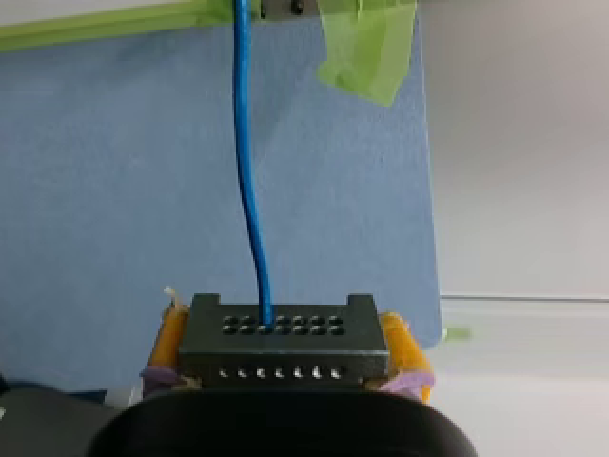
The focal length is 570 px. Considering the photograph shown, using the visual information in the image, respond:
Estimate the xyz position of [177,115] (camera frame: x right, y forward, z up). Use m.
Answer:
(-0.139, 0.625, 0.124)

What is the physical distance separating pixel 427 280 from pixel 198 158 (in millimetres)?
331

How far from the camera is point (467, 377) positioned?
1000mm

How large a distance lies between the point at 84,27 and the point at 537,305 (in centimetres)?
63.0

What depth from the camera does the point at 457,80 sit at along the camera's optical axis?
0.597 meters

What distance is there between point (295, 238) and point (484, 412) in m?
0.634

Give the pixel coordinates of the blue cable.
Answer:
(244, 143)

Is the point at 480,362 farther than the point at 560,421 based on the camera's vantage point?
No

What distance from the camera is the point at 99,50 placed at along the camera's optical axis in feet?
1.895

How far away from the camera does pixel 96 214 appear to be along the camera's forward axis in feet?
2.278

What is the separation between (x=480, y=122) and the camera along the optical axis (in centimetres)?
62.7

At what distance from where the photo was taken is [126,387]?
0.867 m

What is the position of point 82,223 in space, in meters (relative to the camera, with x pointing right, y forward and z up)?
(-0.275, 0.701, 0.006)

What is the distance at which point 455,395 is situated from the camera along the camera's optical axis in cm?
106.9

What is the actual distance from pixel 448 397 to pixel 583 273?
0.426 meters

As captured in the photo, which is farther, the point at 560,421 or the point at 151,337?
the point at 560,421

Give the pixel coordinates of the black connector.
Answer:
(280, 330)

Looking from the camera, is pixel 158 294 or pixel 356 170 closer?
pixel 356 170

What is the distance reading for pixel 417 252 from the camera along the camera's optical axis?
0.727 m
